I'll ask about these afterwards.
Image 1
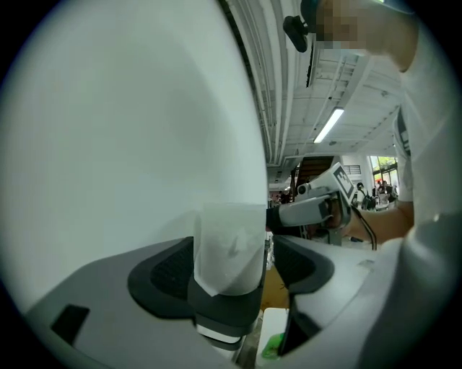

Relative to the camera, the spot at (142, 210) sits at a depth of 0.09 m.
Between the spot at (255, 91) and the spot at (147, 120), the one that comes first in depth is the spot at (147, 120).
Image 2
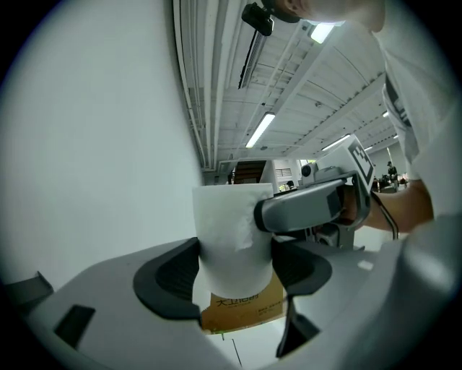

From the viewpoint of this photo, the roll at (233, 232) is 0.09 m away.
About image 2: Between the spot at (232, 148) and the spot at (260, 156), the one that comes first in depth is the spot at (232, 148).
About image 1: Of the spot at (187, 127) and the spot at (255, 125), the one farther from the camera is the spot at (255, 125).
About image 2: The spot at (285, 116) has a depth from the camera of 2.02 m.
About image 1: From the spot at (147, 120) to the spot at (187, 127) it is 0.07 m.
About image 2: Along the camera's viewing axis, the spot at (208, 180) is 4.62 m out.
